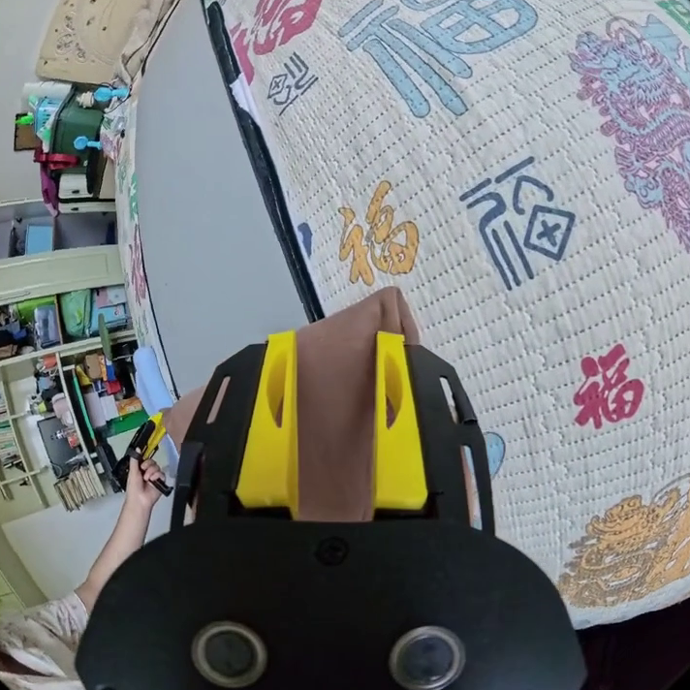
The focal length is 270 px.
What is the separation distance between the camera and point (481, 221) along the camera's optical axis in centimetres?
19.2

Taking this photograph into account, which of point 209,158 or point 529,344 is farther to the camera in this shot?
point 209,158

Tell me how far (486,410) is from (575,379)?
8.4cm

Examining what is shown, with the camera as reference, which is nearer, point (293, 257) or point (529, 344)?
point (529, 344)

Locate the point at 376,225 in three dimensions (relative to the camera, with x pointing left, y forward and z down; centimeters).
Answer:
(-3.1, 24.6, -11.4)

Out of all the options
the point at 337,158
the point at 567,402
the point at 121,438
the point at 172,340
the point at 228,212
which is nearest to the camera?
the point at 567,402

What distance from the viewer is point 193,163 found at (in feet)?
1.325

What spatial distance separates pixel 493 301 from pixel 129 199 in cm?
131.2

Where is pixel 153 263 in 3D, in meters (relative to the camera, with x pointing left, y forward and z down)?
(0.525, 0.623, -0.226)

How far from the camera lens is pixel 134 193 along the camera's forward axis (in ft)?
2.452

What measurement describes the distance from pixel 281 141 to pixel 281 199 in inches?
3.17

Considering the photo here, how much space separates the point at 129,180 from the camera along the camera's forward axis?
2.643ft

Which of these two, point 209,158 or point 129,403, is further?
point 129,403

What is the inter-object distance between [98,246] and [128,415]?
2121 millimetres

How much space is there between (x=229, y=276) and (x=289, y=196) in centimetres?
16.0

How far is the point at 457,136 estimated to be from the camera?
0.593 ft

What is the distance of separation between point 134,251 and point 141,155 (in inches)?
14.60

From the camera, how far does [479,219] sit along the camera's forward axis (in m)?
0.193

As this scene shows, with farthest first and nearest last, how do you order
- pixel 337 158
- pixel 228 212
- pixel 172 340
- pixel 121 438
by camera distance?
pixel 121 438, pixel 172 340, pixel 228 212, pixel 337 158

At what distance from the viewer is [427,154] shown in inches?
7.87

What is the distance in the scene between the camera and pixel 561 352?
18.0cm

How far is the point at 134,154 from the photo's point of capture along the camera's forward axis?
73.2cm

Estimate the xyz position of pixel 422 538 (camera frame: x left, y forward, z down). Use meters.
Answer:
(-0.016, 0.048, 0.040)
